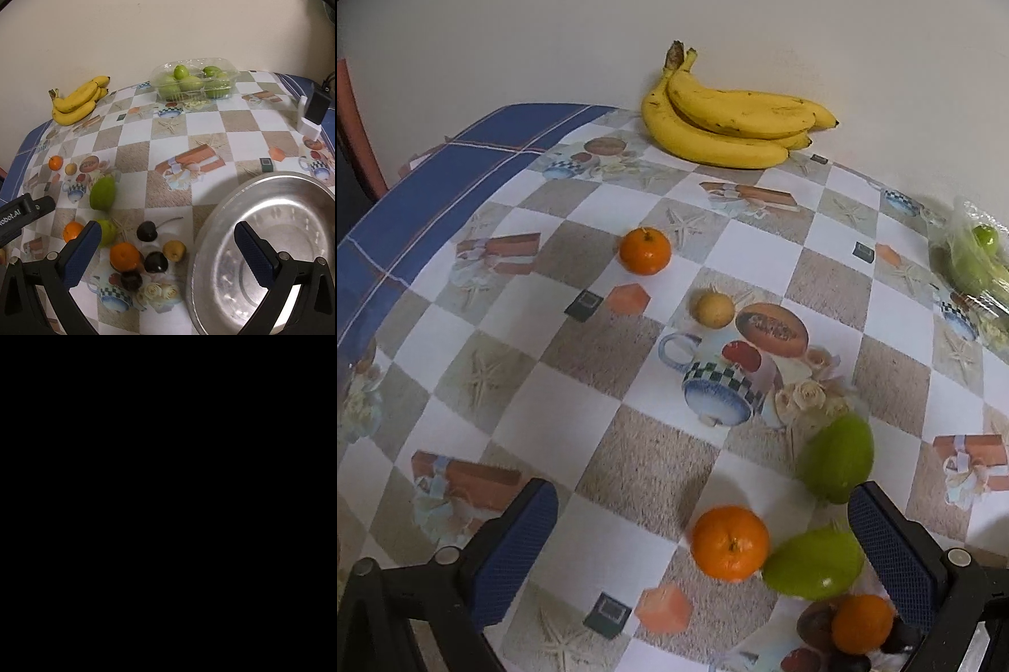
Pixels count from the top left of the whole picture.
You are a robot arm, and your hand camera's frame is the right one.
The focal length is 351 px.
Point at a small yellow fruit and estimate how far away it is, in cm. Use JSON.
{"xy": [712, 310], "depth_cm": 22.2}
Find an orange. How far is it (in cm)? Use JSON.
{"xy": [732, 541], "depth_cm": 15.1}
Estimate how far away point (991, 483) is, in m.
0.201
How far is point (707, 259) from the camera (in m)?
0.262
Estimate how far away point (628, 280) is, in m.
0.249
